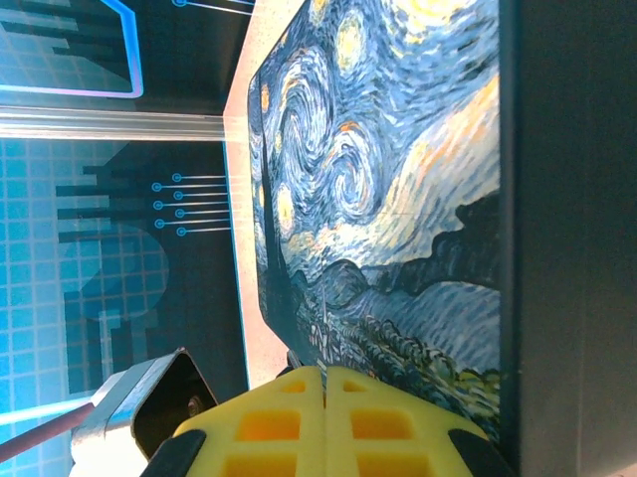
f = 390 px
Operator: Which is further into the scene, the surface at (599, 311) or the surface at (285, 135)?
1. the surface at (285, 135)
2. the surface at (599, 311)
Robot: 1. the surface at (285, 135)
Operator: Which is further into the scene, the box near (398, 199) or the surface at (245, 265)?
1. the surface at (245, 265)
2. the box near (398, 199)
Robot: 1. the surface at (245, 265)
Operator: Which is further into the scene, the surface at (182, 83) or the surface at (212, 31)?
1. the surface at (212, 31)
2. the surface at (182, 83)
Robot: 2. the surface at (182, 83)
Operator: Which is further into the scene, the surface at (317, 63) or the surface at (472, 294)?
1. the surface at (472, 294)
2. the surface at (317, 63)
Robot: 2. the surface at (317, 63)
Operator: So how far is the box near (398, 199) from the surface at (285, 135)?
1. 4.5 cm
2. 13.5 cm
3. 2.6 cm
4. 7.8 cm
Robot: 4. 7.8 cm
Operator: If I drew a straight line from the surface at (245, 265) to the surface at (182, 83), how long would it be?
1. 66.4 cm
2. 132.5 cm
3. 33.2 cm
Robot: 3. 33.2 cm
